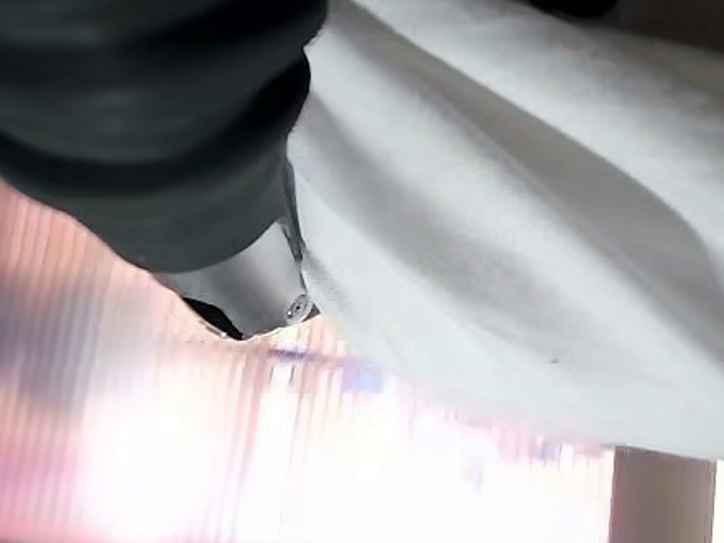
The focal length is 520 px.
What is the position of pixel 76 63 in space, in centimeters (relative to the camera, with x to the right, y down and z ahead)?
(-3.4, -2.5, 6.4)

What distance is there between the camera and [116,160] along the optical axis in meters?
0.077

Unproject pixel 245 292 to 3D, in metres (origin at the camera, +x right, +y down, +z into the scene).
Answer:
(-0.026, 0.005, 0.119)

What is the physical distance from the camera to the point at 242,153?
0.084m

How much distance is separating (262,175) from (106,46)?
0.107 feet

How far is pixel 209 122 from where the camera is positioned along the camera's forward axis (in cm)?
7.6

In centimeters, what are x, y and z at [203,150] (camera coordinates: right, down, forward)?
(-2.4, -1.8, 8.0)

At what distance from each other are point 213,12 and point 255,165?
0.086ft

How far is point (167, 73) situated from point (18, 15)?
16mm

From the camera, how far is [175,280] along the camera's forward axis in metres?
0.116

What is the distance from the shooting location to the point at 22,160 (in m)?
0.078

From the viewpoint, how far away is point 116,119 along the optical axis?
0.070 m

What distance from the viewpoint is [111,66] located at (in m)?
0.065

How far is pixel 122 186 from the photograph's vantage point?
3.15 inches

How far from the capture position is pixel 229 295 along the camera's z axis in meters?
0.119
